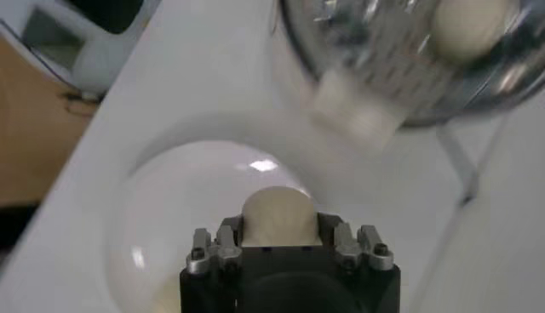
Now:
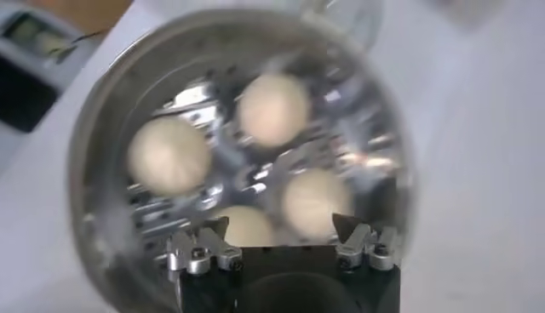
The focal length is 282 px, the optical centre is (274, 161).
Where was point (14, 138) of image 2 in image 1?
[106, 38]
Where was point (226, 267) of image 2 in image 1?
on the gripper
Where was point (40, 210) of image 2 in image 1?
[185, 52]
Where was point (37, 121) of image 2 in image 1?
[125, 21]
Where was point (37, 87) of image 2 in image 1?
out of view
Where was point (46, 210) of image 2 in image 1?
[190, 53]
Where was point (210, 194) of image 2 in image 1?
[371, 6]
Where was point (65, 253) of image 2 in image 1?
[207, 93]
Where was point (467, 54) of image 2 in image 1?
out of view
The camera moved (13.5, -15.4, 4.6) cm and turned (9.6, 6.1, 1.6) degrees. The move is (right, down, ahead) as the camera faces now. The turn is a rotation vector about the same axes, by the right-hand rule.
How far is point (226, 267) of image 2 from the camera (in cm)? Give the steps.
Same point in image 1: it moves with the camera, so can't triangulate
Depth by eye ≈ 14.2 cm
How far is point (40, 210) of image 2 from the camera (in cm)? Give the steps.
Same point in image 1: (185, 52)
Lens distortion: small
Corrected for the turn = (185, 52) rotated by (-9.6, -6.1, -1.6) degrees = (154, 103)
Parallax in x = 154 - 40 = 114 px
Pixels from centre = 154 - 274 = -120 px
Depth = (focal length · move right - pixels from centre · move ahead) / parallax = (282 · 13.5 - (-120) · 4.6) / 114 = (3807 - (-552)) / 114 = 4359 / 114 = 38.2 cm
